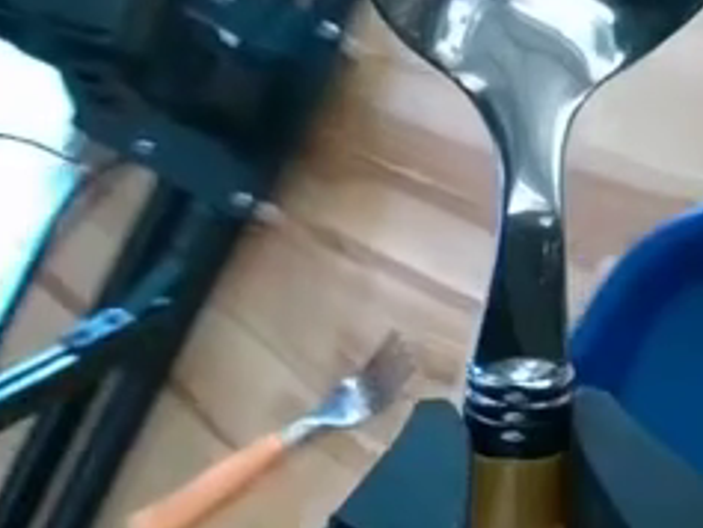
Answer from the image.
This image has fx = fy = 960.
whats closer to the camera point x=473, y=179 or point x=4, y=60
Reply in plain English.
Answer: Between point x=473, y=179 and point x=4, y=60, the one more in the foreground is point x=473, y=179.
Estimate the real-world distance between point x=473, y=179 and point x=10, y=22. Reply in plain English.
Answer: As the crow flies, point x=473, y=179 to point x=10, y=22 is 9.2 inches.
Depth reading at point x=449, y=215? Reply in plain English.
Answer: The distance from the camera to point x=449, y=215 comes out to 19.1 inches.
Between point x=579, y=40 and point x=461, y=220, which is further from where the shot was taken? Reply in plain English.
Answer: Ranking point x=461, y=220 and point x=579, y=40 by depth, the farther comes out as point x=461, y=220.
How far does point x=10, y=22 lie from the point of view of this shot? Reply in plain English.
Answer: Seen from the camera, point x=10, y=22 lies at a depth of 18.3 inches.
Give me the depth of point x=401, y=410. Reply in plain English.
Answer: The depth at point x=401, y=410 is 18.4 inches.
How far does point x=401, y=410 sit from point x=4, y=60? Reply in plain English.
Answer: As the crow flies, point x=4, y=60 to point x=401, y=410 is 20.3 inches.
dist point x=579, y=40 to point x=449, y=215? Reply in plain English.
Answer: The estimated distance from point x=449, y=215 to point x=579, y=40 is 15.1 inches.
